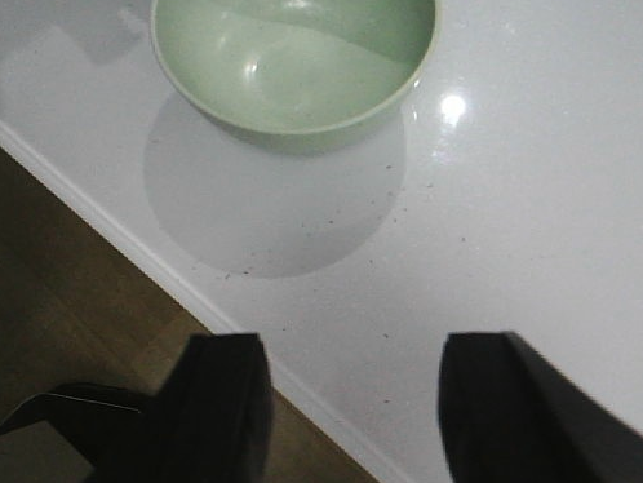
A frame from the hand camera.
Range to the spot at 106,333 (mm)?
1085 mm
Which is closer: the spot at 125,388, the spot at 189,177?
The spot at 189,177
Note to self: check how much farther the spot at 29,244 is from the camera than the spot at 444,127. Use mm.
811 mm
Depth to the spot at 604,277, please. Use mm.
305 mm
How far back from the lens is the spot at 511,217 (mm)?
318 mm
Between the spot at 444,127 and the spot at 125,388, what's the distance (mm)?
862 mm
